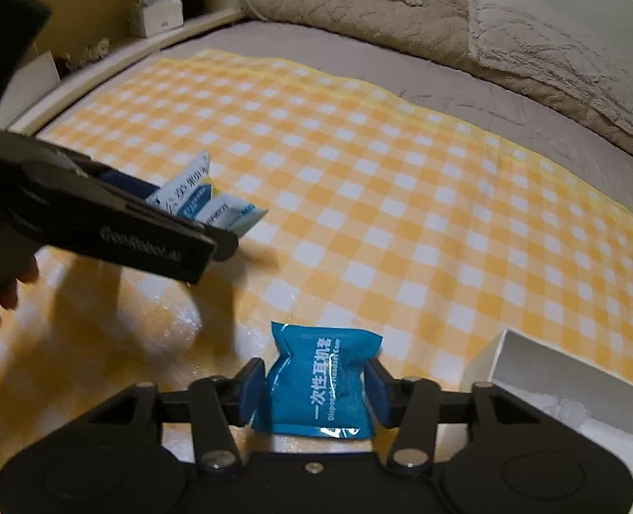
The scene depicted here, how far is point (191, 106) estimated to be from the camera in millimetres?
347

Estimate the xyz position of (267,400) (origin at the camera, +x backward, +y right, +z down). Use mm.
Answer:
(-151, -24, 71)

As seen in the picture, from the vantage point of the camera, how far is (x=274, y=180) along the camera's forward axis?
0.277 m

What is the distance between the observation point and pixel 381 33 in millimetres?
533

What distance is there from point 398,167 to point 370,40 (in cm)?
44.4

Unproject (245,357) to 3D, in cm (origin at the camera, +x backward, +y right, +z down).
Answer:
(-18.1, -4.1, 5.8)

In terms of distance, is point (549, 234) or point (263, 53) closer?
point (549, 234)

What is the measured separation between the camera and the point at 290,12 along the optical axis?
0.580 m

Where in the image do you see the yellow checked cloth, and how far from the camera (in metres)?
[398,198], 0.274 metres

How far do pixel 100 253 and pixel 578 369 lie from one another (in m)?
0.229

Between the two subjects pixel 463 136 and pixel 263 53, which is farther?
pixel 263 53

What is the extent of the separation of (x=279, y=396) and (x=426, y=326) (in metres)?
0.104

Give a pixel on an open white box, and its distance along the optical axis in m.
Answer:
(574,383), 0.138 m

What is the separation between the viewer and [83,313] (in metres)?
0.180

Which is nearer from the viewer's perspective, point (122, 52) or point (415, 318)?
point (415, 318)

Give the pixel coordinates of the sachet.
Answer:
[205, 203]

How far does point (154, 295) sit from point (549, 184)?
40.7cm

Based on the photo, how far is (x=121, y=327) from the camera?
0.179m

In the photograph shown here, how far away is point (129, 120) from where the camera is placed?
0.326 meters

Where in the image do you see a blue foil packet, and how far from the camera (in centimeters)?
[323, 374], 15.3 centimeters

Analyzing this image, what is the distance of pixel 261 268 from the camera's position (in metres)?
0.221
